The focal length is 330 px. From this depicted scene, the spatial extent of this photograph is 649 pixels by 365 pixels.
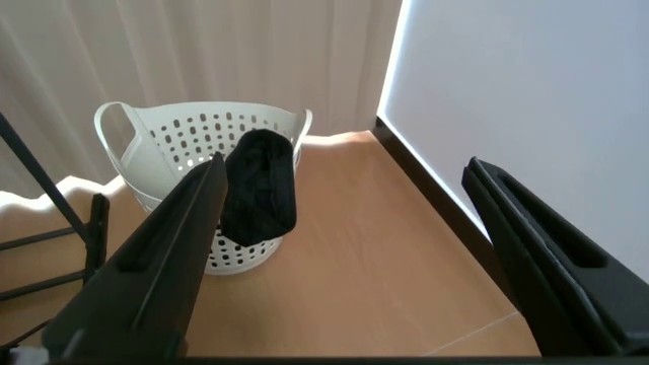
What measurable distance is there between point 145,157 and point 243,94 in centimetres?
37.2

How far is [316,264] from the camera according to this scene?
2.997ft

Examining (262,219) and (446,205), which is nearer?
(262,219)

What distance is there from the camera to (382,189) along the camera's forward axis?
45.62 inches

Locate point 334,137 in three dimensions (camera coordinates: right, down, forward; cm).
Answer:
(4.6, -17.9, 134.1)

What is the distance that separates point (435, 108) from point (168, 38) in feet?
2.594

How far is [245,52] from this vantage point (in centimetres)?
95.7

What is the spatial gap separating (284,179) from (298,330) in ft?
1.277

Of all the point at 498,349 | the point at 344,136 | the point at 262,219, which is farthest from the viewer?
the point at 344,136

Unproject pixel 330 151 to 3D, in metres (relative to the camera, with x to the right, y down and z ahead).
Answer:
(0.029, -0.118, 1.305)

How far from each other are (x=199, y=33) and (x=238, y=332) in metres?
0.766

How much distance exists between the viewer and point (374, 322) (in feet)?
2.650

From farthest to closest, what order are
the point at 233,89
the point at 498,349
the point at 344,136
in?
the point at 344,136, the point at 233,89, the point at 498,349

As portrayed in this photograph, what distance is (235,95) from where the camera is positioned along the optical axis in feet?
3.407

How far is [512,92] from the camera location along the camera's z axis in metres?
0.762

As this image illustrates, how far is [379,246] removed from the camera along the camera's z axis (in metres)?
0.972

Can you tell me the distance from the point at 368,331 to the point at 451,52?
2.545 ft

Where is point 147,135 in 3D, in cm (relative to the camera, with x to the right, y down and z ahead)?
(-44.1, -11.5, 82.0)

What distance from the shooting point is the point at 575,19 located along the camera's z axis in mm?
608

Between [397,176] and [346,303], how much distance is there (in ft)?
1.783

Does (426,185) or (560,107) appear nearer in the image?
(560,107)

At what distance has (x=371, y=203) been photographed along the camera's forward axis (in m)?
1.102

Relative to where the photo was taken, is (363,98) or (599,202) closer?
(599,202)
